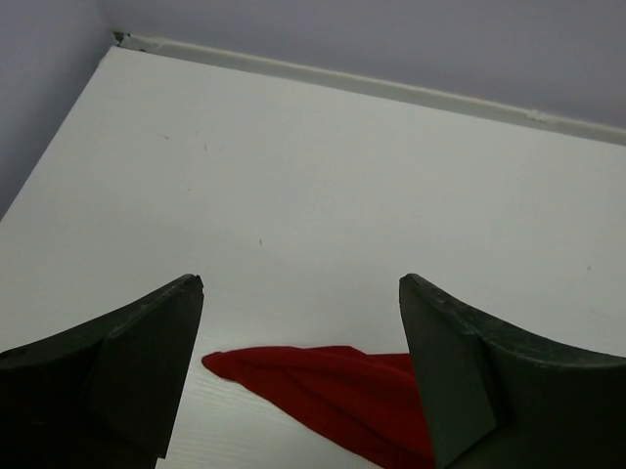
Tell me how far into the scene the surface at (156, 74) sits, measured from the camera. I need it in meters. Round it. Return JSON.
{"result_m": 0.51}
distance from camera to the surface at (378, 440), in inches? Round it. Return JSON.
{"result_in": 13}
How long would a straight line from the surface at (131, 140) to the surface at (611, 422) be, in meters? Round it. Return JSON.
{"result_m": 0.51}
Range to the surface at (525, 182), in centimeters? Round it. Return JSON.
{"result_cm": 47}
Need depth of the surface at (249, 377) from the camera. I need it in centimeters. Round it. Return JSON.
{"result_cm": 35}
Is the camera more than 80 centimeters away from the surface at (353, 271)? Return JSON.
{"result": false}
